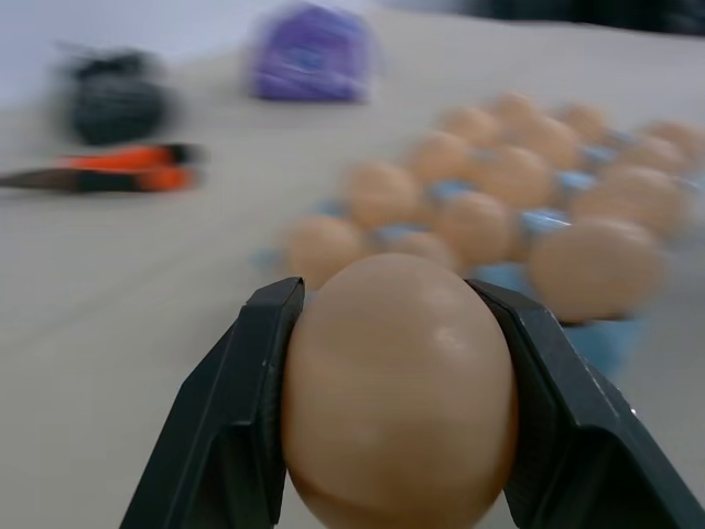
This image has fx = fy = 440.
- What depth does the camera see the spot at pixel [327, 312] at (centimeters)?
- About 7.3cm.
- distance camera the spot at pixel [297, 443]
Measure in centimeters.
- About 6.6cm.
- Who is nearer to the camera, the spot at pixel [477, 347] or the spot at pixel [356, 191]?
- The spot at pixel [477, 347].
